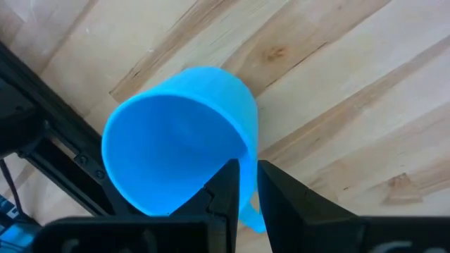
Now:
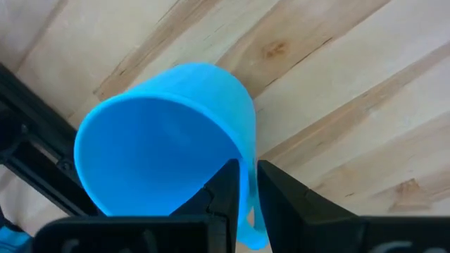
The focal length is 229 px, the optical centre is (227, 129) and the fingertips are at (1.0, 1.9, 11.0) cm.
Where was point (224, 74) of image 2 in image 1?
[229, 76]
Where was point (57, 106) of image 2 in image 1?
[75, 106]
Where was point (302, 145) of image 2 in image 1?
[300, 142]
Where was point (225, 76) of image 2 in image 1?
[230, 77]
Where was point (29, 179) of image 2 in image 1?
[48, 172]
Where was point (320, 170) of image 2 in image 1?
[317, 165]
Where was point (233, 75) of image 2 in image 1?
[237, 77]
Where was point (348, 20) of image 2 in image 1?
[343, 25]
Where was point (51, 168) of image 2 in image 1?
[68, 162]
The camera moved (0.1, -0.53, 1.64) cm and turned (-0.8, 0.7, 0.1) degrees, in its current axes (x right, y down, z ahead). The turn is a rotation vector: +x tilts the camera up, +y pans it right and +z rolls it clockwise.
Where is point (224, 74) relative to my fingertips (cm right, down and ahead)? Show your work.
In image 1: (229, 76)
Lens distortion: small
Without the rotation = (229, 76) rotated by (0.8, -0.7, -0.1) degrees = (226, 73)
Parallax in x = 226 - 224 = 2 px, too small to triangulate
Depth by eye ≈ 15.8 cm
Right of the camera = (x - centre x) × depth / focal length = (224 - 227) × 15.8 / 229 = -0.2 cm
Down from the camera = (y - centre y) × depth / focal length = (74 - 129) × 15.8 / 229 = -3.8 cm
Offset = (right, down, depth) - fingertips = (-0.2, -3.8, 15.8) - (1.0, 1.9, 11.0) = (-1.2, -5.7, 4.8) cm
Is that point where the fingertips would close? no
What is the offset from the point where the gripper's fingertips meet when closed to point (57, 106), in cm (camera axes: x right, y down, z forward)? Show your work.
In image 1: (75, 106)
Lens distortion: small
Without the rotation = (75, 106) rotated by (0.8, -0.7, -0.1) degrees = (71, 103)
Parallax in x = 71 - 57 = 14 px
Pixels from centre = 71 - 227 = -156 px
Depth = (focal length × move right - pixels from centre × move ahead) / parallax = (229 × 0.1 - (-156) × 1.64) / 14 = (22.9 - (-255.84)) / 14 = 278.74 / 14 = 19.9 cm
Right of the camera ≈ -15.0 cm
Down from the camera ≈ -2.0 cm
Offset = (right, down, depth) - fingertips = (-15.0, -2.0, 19.9) - (1.0, 1.9, 11.0) = (-16.0, -3.9, 8.9) cm
Is that point where the fingertips would close? no
